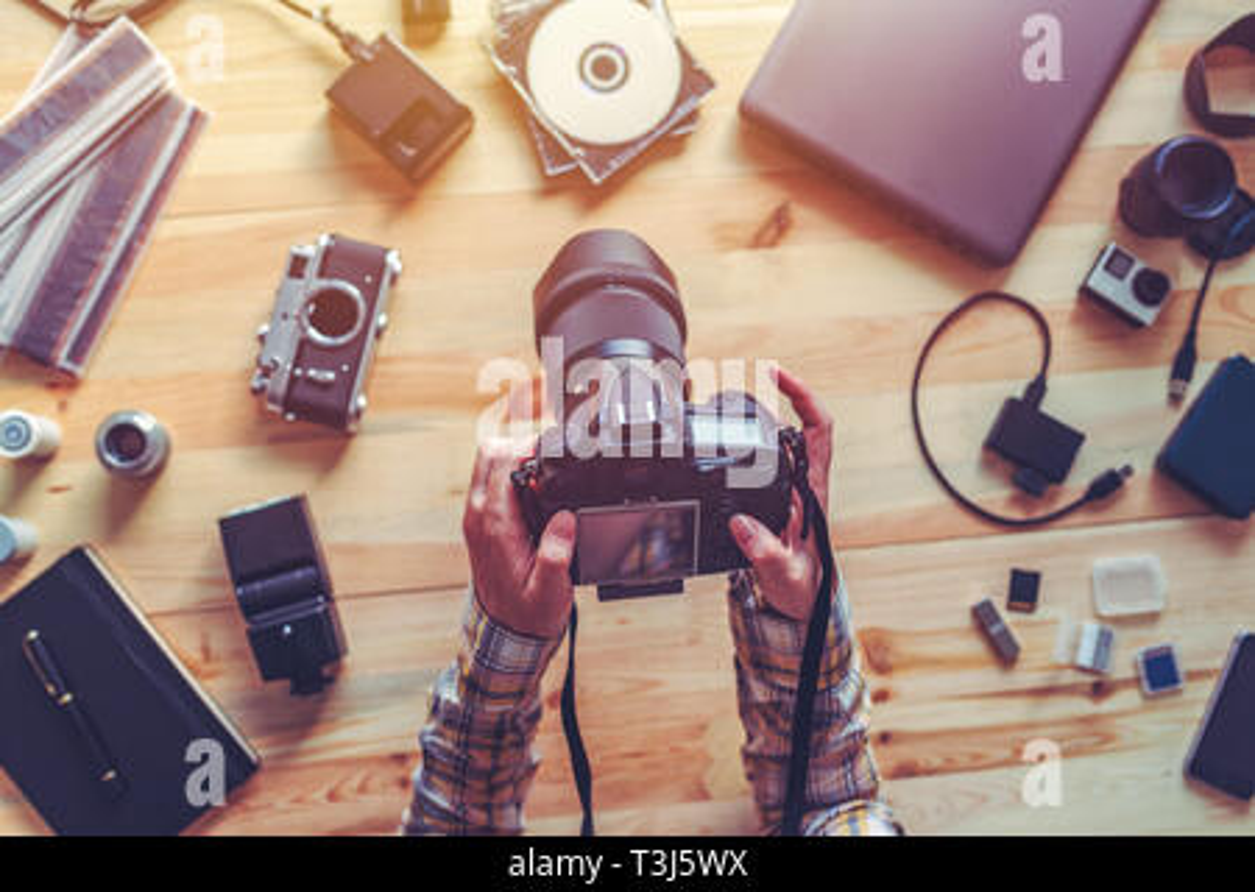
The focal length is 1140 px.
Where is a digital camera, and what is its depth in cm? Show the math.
Pixel: (642, 430)
Endpoints: (581, 235), (690, 575)
Span in the image = √((690 − 581)² + (575 − 235)²) = 357 px
Real span ≈ 19.8 cm
Depth = focal length × real span ÷ span in the image = 1140 × 19.8 ÷ 357 = 63.2 cm
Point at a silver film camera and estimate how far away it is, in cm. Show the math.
Pixel: (324, 330)
Endpoints: (299, 419), (352, 241)
Span in the image = √((352 − 299)² + (419 − 241)²) = 186 px
Real span ≈ 12.5 cm
Depth = focal length × real span ÷ span in the image = 1140 × 12.5 ÷ 186 = 76.6 cm
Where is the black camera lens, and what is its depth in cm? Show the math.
Pixel: (614, 333)
Endpoints: (589, 232), (640, 430)
Span in the image = √((640 − 589)² + (430 − 232)²) = 204 px
Real span ≈ 12.2 cm
Depth = focal length × real span ÷ span in the image = 1140 × 12.2 ÷ 204 = 68.2 cm
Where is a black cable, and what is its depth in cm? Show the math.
Pixel: (1030, 397)
Endpoints: (955, 310), (1052, 522)
Span in the image = √((1052 − 955)² + (522 − 310)²) = 233 px
Real span ≈ 16.3 cm
Depth = focal length × real span ÷ span in the image = 1140 × 16.3 ÷ 233 = 79.8 cm
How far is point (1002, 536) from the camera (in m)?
0.80
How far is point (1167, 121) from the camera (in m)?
0.81
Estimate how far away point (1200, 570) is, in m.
0.81
